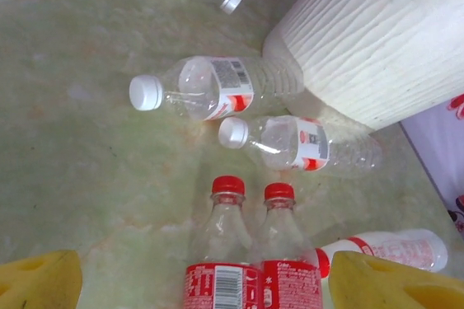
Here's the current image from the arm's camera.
To narrow the gap between the white-capped bottle near (203, 87) and the small bottle near (288, 142) by nudging only the small bottle near (288, 142), which side of the small bottle near (288, 142) do you touch, left or right, in the camera's view?
right
Which direction would be a mistaken instruction for sliding from the white-capped bottle near (203, 87) over to the small bottle near (288, 142) in this image, left or right?
left
